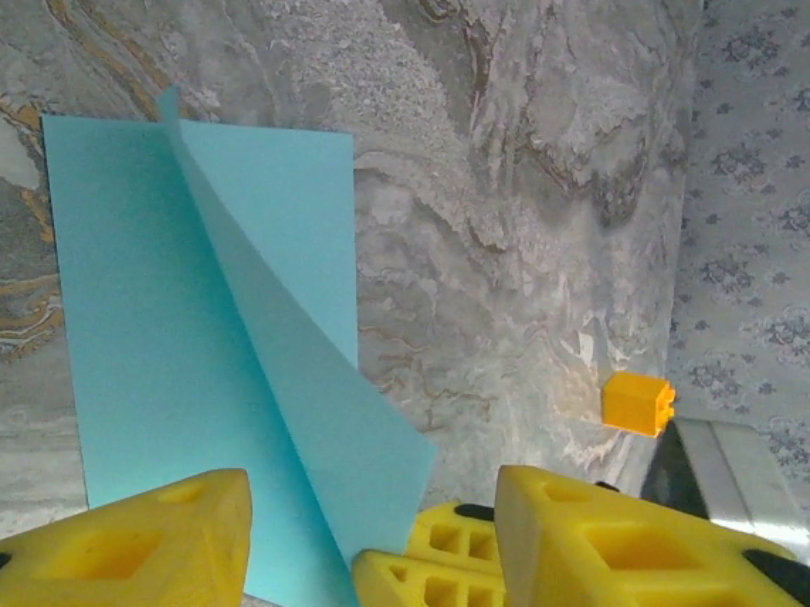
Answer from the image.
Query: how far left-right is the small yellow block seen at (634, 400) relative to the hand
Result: 0.194 meters right.
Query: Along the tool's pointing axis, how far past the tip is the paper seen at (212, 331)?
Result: 0.066 meters.
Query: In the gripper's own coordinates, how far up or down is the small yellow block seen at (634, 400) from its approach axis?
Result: 0.176 meters down.
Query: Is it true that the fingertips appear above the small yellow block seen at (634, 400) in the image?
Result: No.
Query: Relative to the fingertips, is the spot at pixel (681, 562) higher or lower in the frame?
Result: Lower.
